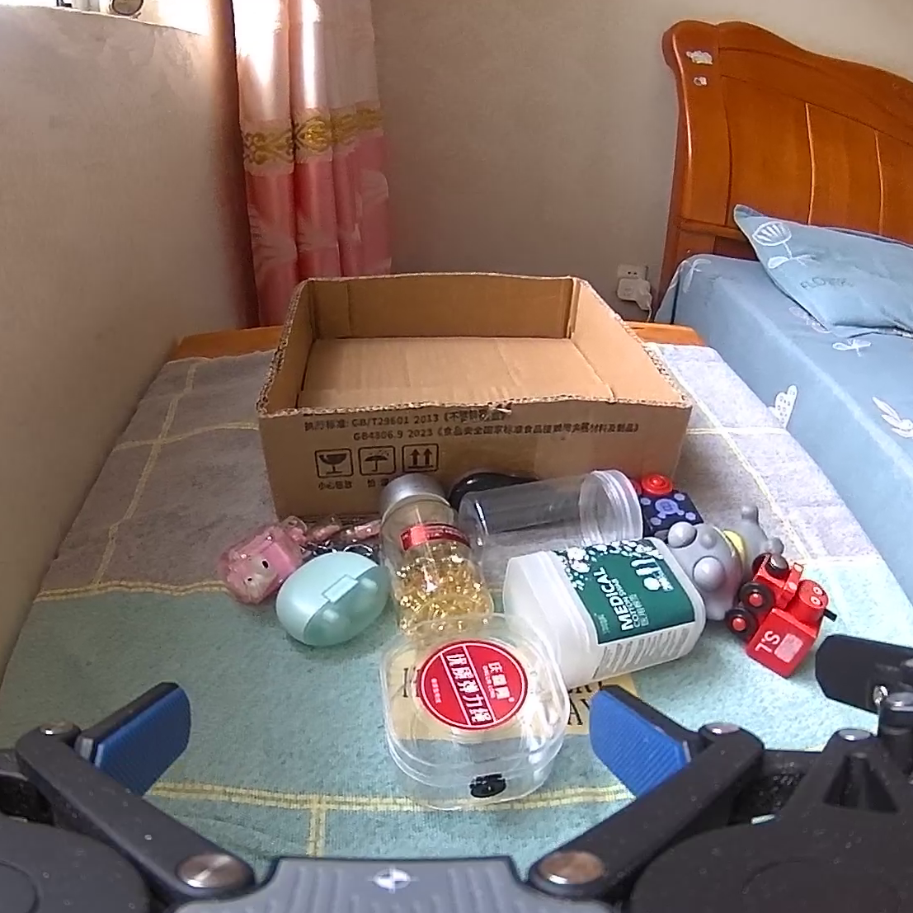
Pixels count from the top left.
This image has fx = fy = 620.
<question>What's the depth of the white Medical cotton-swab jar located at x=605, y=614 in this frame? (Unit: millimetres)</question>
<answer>about 258 mm</answer>
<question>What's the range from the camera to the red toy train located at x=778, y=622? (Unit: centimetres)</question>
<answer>about 25.9 cm</answer>
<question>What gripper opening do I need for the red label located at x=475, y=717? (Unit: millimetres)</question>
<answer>about 45 mm</answer>
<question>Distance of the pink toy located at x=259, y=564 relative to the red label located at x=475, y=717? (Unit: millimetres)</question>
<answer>about 146 mm</answer>
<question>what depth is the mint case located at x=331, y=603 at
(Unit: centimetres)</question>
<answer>about 29.8 cm</answer>
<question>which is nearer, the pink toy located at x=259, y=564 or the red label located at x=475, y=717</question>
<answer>the red label</answer>
